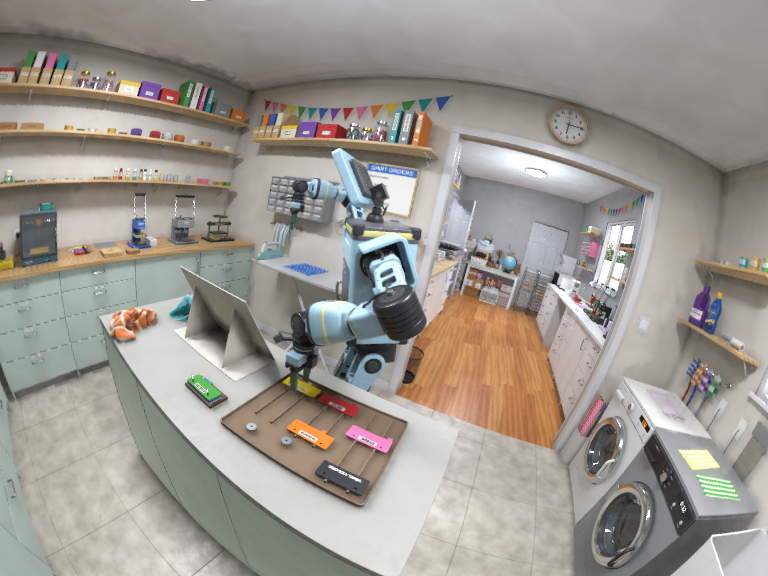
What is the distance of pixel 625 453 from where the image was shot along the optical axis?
1.029 meters

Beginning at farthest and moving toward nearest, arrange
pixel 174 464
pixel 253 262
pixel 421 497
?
pixel 253 262, pixel 174 464, pixel 421 497

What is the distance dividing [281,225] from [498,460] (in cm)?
260.9

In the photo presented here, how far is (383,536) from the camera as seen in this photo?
433 millimetres

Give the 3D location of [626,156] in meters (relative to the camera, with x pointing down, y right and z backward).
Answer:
(-0.890, 1.641, -1.331)

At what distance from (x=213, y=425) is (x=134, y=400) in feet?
1.725

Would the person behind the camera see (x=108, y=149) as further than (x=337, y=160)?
Yes

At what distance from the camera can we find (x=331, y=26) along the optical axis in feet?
4.056

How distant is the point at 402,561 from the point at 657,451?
1316 mm

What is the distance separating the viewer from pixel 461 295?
6.245m

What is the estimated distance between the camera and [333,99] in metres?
2.119

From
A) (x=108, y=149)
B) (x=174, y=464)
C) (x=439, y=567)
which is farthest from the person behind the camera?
(x=108, y=149)

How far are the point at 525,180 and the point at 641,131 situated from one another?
412.2 centimetres

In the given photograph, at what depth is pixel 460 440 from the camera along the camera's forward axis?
74.63 inches

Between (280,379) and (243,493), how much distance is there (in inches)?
16.63

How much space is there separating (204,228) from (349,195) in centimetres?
249.2

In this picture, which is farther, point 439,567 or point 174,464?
point 439,567

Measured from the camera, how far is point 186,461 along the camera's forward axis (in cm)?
60.2

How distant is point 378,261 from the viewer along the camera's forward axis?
843mm

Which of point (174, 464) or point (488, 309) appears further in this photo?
point (488, 309)

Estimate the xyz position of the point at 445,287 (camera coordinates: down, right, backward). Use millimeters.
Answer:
(-7, 914, -4243)

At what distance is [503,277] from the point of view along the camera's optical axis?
6300 mm

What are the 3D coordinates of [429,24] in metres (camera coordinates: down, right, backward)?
(-1.426, 0.246, -1.097)
